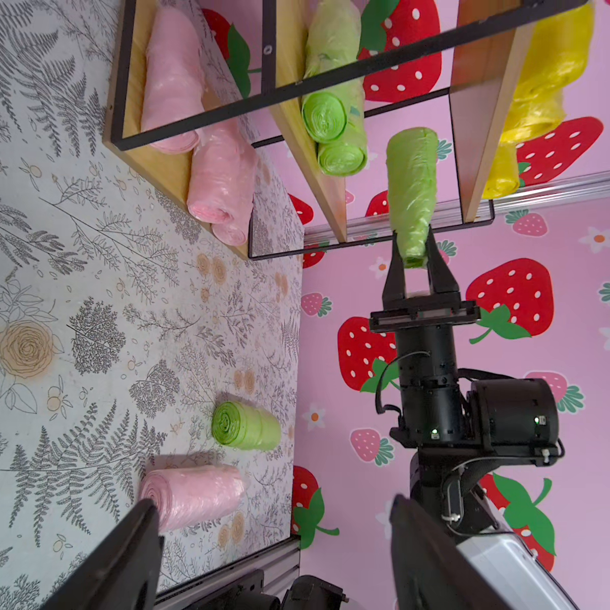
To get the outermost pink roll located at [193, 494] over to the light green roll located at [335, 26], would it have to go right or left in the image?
Right

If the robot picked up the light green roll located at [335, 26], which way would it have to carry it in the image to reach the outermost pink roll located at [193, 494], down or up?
Down

